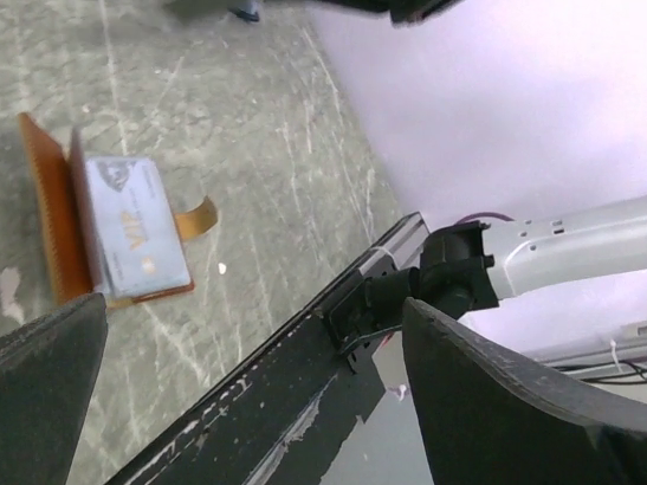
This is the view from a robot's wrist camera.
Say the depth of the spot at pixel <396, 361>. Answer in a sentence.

The spot at pixel <396, 361> appears at a camera distance of 60.9 centimeters.

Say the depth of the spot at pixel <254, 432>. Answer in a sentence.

The spot at pixel <254, 432> appears at a camera distance of 38.8 centimeters.

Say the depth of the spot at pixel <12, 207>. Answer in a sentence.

The spot at pixel <12, 207> appears at a camera distance of 28.6 centimeters.

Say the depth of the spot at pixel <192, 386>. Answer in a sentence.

The spot at pixel <192, 386> appears at a camera distance of 35.4 centimeters.

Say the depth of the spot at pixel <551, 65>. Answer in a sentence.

The spot at pixel <551, 65> appears at a camera distance of 70.7 centimeters.

